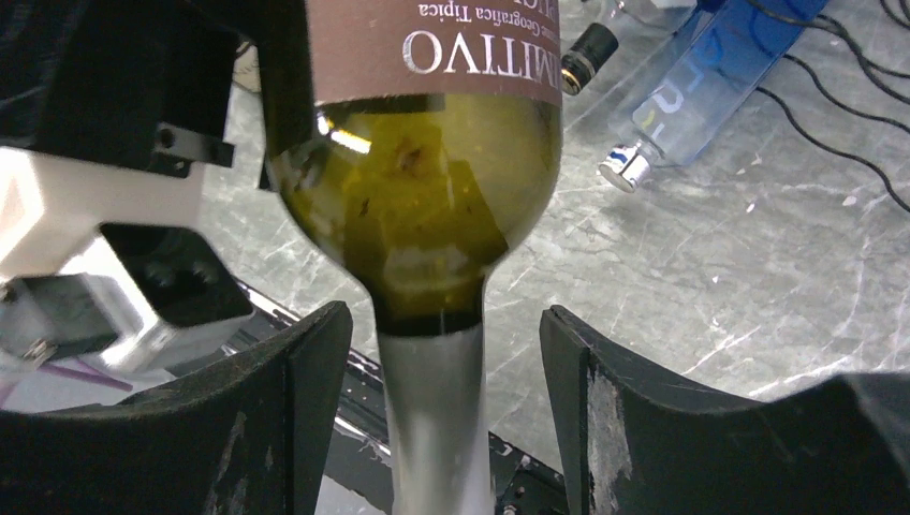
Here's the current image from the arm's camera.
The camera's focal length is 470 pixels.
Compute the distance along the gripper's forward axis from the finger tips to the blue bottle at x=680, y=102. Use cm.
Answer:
22 cm.
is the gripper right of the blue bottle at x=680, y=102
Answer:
No.
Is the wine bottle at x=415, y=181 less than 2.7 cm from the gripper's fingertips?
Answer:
No.
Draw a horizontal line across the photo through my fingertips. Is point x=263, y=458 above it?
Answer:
No.
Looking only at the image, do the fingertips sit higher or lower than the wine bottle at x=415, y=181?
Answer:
Lower.
